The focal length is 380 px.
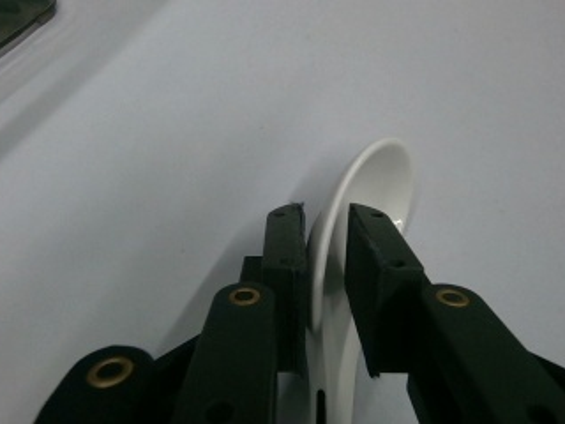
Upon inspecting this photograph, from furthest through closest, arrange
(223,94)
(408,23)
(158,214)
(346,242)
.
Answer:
(408,23)
(223,94)
(158,214)
(346,242)

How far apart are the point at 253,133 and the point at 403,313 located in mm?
86

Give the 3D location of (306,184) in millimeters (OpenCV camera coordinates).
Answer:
(8, -9, 129)

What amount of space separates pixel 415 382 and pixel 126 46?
15.0cm

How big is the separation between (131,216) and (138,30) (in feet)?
0.27

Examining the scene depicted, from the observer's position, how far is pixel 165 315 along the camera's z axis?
10.8 cm

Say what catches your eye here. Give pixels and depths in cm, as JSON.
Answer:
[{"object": "white spoon", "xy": [376, 181], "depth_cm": 11.5}]

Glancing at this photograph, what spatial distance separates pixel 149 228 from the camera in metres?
0.12

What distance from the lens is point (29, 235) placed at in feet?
0.37

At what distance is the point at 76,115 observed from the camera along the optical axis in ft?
0.44

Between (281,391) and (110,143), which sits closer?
(281,391)

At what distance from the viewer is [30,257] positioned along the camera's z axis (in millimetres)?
111

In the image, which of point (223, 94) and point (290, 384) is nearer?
point (290, 384)

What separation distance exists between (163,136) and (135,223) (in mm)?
33

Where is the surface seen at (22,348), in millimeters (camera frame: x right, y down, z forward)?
(-68, 36, 101)

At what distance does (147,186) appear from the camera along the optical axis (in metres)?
0.12

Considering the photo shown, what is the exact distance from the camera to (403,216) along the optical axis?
0.12m

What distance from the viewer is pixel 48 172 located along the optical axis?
0.12 meters
